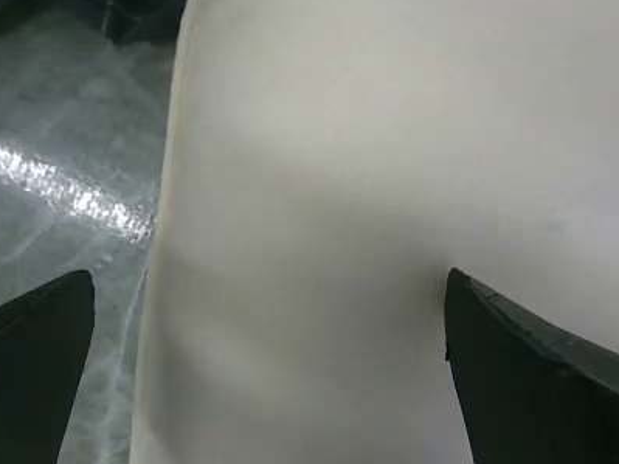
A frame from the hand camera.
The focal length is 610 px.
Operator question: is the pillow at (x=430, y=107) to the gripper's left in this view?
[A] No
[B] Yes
[A] No
